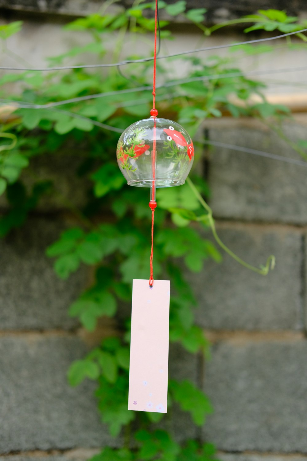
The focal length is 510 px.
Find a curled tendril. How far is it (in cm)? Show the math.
Pixel: (223, 246)
Edge pixels: (186, 178), (264, 274)
Size in pixels = sqrt((264 - 186)**2 + (274 - 178)**2) = 124 px
True size ~ 16.7 cm
Depth = focal length * true size / size in pixels = 510 * 16.7 / 124 = 68.7 cm
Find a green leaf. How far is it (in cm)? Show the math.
Pixel: (93, 307)
Edge pixels: (71, 316), (115, 298)
Size in pixels = sqrt((115 - 71)**2 + (316 - 298)**2) = 48 px
True size ~ 7.3 cm
Depth = focal length * true size / size in pixels = 510 * 7.3 / 48 = 77.6 cm
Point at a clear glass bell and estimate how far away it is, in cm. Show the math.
Pixel: (164, 157)
Edge pixels: (116, 152), (192, 154)
Size in pixels = sqrt((192 - 116)**2 + (154 - 152)**2) = 76 px
True size ~ 7.6 cm
Depth = focal length * true size / size in pixels = 510 * 7.6 / 76 = 51.0 cm
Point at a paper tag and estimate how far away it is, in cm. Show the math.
Pixel: (149, 346)
Edge pixels: (147, 410), (154, 280)
Size in pixels = sqrt((154 - 147)**2 + (410 - 280)**2) = 130 px
True size ~ 12.8 cm
Depth = focal length * true size / size in pixels = 510 * 12.8 / 130 = 50.2 cm
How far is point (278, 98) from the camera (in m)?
0.926
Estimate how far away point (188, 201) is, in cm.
71.8
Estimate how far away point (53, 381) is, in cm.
90.9
